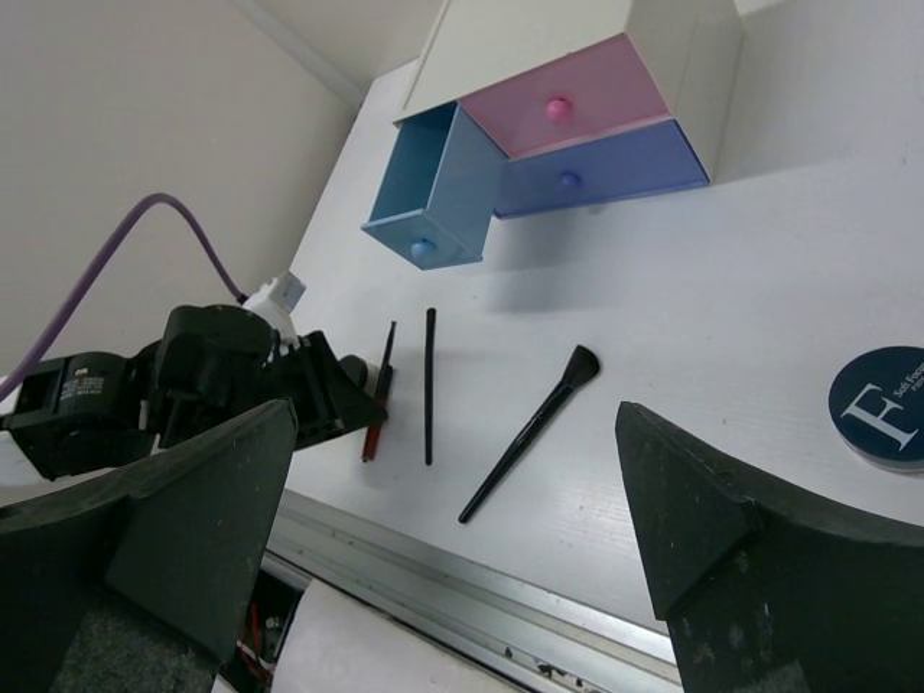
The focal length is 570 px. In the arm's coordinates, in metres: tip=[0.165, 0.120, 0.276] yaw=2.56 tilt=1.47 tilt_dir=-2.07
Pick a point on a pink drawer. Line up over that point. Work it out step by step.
Pink drawer: at (598, 93)
Spot straight below the gripper: (764, 571)
Gap right in the picture ≈ 0.003 m
Gap up in the picture ≈ 0.300 m
Picture right, in the arm's axes = (cos(yaw), sin(yaw)) = (cos(2.56), sin(2.56)) = (-0.836, 0.549)
Picture up, in the arm's axes = (-sin(yaw), cos(yaw)) = (-0.549, -0.836)
Move = gap right × picture right + gap up × picture up = 0.003 × (-0.836, 0.549) + 0.300 × (-0.549, -0.836) = (-0.167, -0.249) m
Goal = tip + move = (0.165, 0.120) + (-0.167, -0.249) = (-0.002, -0.129) m
Distance to move = √((-0.167)² + (-0.249)²) = 0.300 m
Lined up to begin with (within 0.02 m)? 0.300 ≥ 0.02, so no
